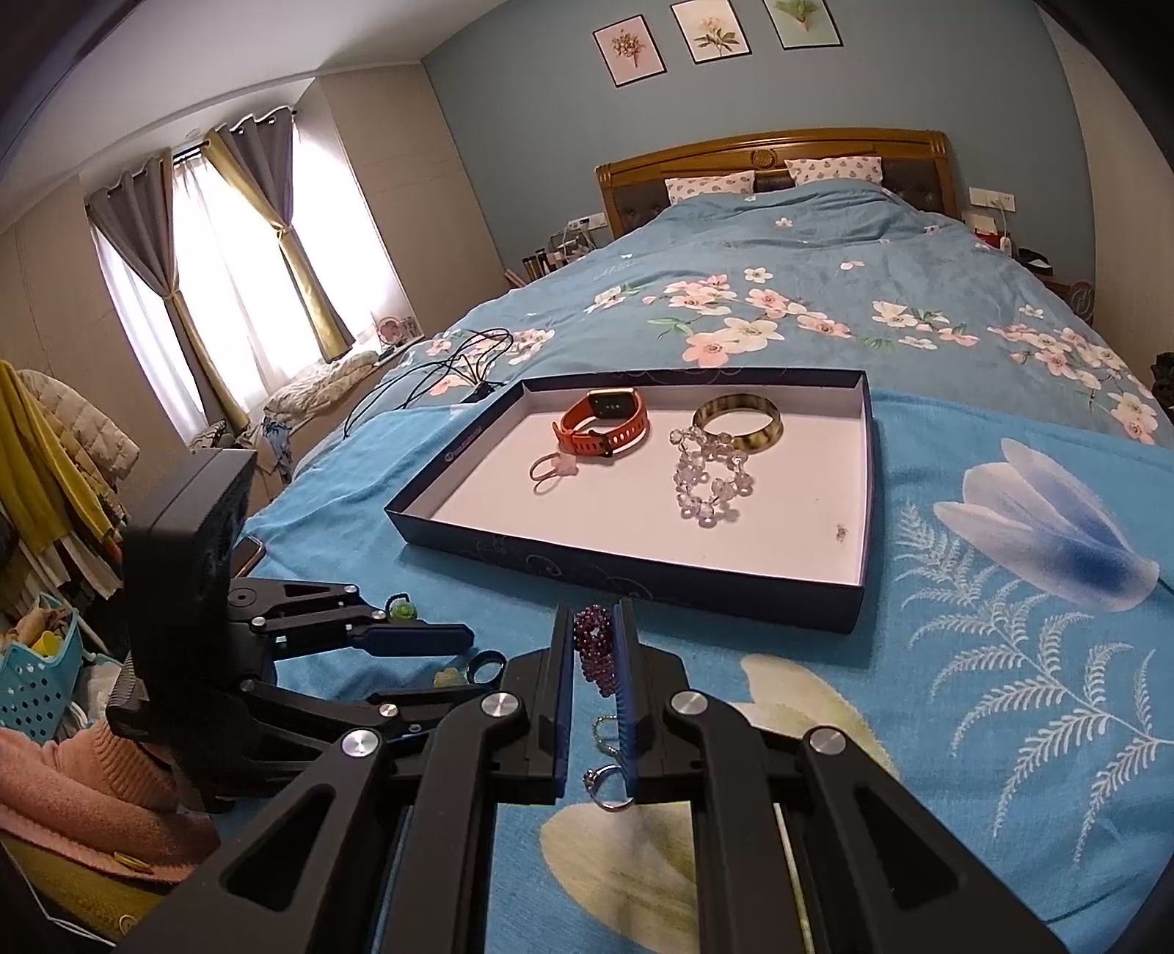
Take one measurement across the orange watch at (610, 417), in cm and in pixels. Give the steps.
True size ≈ 7.2 cm
Edge pixels: (560, 447), (642, 399)
Size in pixels = √((642 - 560)² + (447 - 399)²) = 95 px
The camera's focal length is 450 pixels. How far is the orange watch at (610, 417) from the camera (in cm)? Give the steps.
Distance from the camera = focal length × true size / size in pixels = 450 × 7.2 / 95 = 34.1 cm
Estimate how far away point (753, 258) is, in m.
0.877
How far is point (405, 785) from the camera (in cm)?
6.3
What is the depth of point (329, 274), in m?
2.041
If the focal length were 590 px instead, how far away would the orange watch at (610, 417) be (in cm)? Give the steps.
Distance from the camera = focal length × true size / size in pixels = 590 × 7.2 / 95 = 44.7 cm
